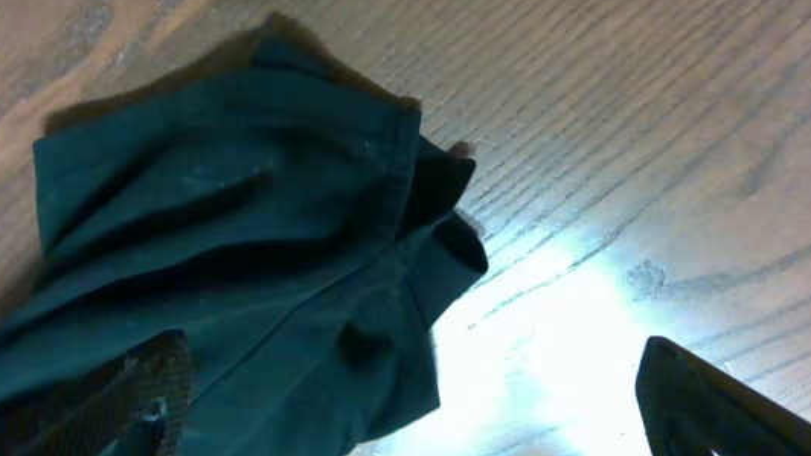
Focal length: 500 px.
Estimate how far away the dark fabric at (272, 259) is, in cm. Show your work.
Real size ≈ 17.5 cm
Opposite edges: (40, 228), (469, 286)
Size in the image = √((469 - 40)² + (286 - 228)²) = 433 px
Distance = focal length · real size / size in the image = 500 · 17.5 / 433 = 20.2 cm
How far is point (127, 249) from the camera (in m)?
0.197
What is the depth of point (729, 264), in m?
0.203
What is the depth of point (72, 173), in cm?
18.9
